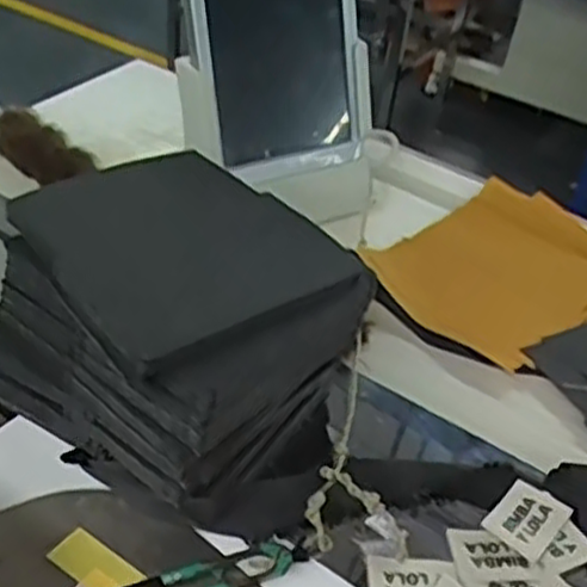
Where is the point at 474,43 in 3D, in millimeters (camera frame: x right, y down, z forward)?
(515, -715, 2509)

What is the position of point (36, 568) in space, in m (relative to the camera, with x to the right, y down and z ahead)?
(-0.134, 0.144, 0.426)

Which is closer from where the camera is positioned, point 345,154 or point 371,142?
point 345,154

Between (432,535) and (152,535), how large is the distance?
157mm

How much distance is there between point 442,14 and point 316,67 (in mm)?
1820

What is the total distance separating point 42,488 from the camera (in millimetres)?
458

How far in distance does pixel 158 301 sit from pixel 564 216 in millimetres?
424

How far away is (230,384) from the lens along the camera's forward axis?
1.396ft

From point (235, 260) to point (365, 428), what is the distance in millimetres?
145

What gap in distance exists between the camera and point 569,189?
274.1 centimetres

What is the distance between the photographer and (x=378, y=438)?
0.524 metres

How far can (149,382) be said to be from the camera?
1.395 ft

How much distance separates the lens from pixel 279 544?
1.480 ft

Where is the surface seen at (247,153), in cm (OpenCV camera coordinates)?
(-3.7, -11.0, 67.1)

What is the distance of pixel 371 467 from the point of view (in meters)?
0.504

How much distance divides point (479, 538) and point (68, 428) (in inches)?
9.52

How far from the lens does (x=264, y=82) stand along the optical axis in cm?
65.7

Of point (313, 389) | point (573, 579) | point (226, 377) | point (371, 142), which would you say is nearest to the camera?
point (226, 377)

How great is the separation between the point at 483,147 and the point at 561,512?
7.669ft

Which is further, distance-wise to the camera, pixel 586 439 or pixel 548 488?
pixel 586 439

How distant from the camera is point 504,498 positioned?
50.2 centimetres

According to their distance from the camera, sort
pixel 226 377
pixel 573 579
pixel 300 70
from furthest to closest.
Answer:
1. pixel 300 70
2. pixel 573 579
3. pixel 226 377

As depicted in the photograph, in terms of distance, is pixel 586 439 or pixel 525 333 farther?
pixel 525 333
